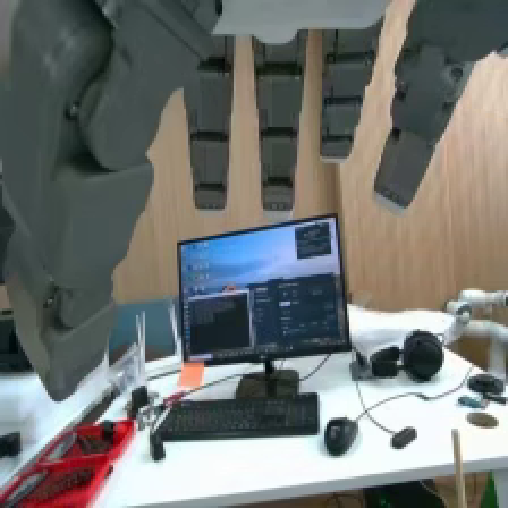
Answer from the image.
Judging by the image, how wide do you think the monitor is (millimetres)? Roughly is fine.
Approximately 523 mm.
